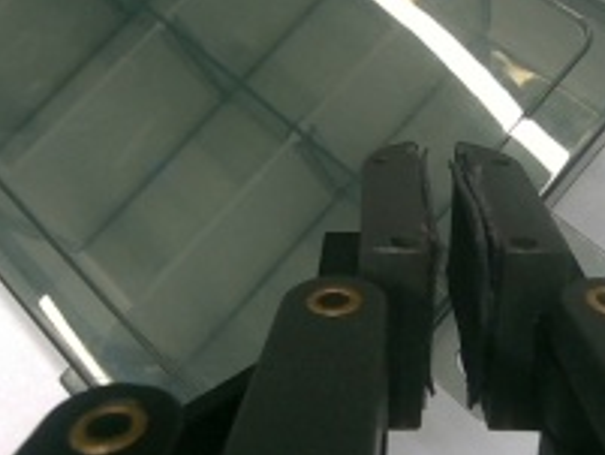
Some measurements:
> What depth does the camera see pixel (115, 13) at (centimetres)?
21.0 centimetres.
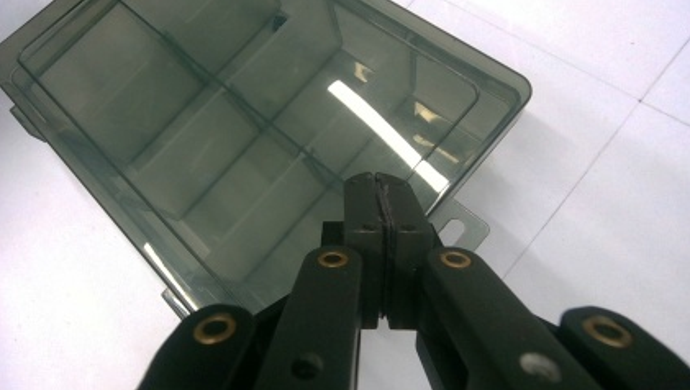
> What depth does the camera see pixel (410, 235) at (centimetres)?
7.9 centimetres.
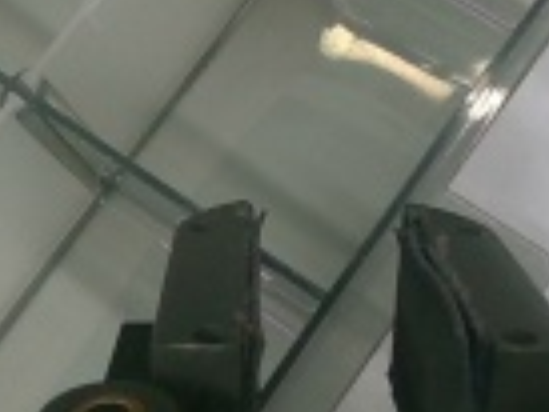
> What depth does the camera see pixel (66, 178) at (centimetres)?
13.4 centimetres.
